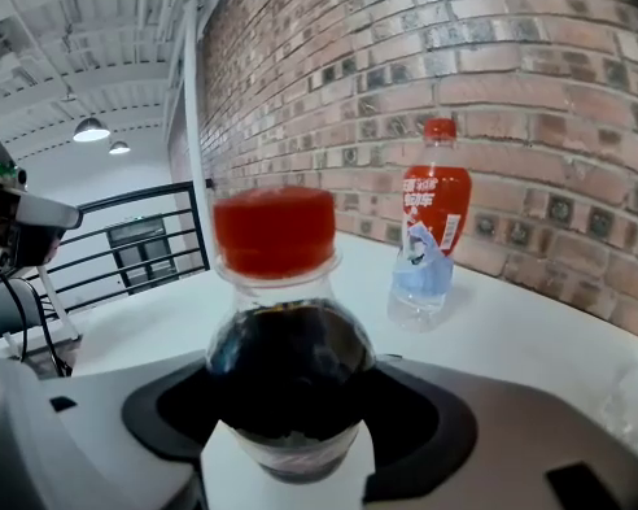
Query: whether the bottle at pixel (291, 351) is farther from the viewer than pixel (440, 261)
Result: No.
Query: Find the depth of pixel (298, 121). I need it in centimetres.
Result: It's 58.0 centimetres away.
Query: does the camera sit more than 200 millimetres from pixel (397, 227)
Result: Yes.
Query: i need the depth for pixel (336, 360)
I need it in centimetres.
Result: I'd say 7.6 centimetres.
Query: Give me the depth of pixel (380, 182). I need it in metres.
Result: Maybe 0.453 metres.
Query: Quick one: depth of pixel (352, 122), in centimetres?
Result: The depth is 45.3 centimetres.
